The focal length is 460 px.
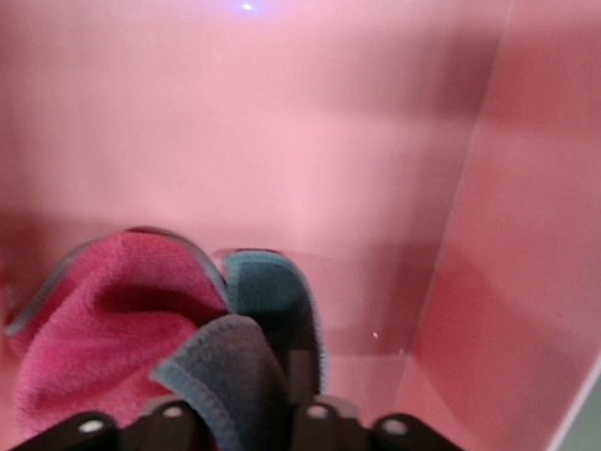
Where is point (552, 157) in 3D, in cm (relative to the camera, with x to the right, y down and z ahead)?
(8.8, -2.4, 16.0)

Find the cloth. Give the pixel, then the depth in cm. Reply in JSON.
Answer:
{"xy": [109, 336], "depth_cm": 18.7}

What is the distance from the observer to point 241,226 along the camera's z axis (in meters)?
0.221

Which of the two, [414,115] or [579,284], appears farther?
[414,115]

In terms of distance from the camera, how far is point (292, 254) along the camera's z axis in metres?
0.231

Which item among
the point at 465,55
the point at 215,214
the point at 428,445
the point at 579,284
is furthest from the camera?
the point at 215,214

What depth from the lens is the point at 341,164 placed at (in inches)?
8.24

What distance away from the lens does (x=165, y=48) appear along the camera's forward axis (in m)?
0.179

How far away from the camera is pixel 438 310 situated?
0.241 m

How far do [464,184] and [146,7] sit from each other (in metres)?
0.157

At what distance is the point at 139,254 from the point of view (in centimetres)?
19.8

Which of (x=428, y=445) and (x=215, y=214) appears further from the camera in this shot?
(x=215, y=214)

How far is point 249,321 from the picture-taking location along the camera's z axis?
0.154m

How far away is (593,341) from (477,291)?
65 mm

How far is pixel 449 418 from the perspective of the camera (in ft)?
0.739

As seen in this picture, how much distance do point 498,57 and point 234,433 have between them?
0.174 meters

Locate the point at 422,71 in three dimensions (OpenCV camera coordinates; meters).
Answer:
(0.051, -0.065, 0.192)

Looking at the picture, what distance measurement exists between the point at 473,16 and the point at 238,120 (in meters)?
0.105
